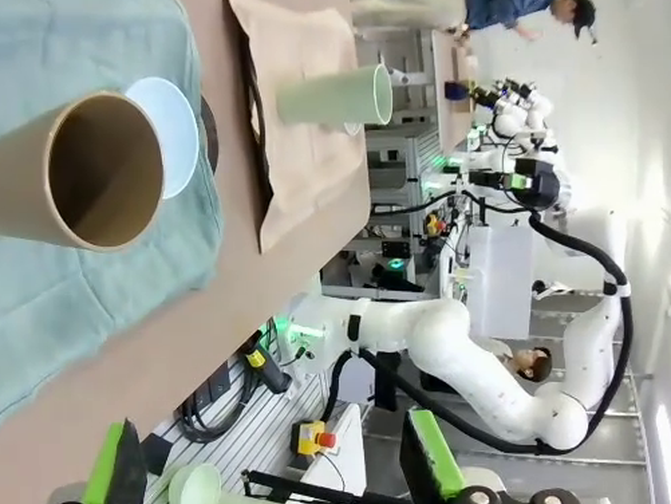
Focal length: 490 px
(1) Camera-to-tan-brown cup seen at (59, 172) range in m? A rough figure will do. Answer in JSON.
Solution: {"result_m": 0.30}
(2) Camera-to-spot at pixel (435, 141) range in m? A rough figure will do. Answer in JSON.
Solution: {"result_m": 2.73}
(3) Camera-to-spot at pixel (149, 302) range in m? A rough figure will do. Answer in JSON.
Solution: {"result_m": 0.46}
(4) Camera-to-spot at pixel (598, 142) range in m? A rough figure will do. Answer in JSON.
Solution: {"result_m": 3.92}
(5) Camera-to-spot at pixel (623, 401) range in m? A rough figure will do. Answer in JSON.
Solution: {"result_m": 3.66}
(6) Camera-to-spot at pixel (72, 207) range in m? A rough figure will do. Answer in JSON.
Solution: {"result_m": 0.30}
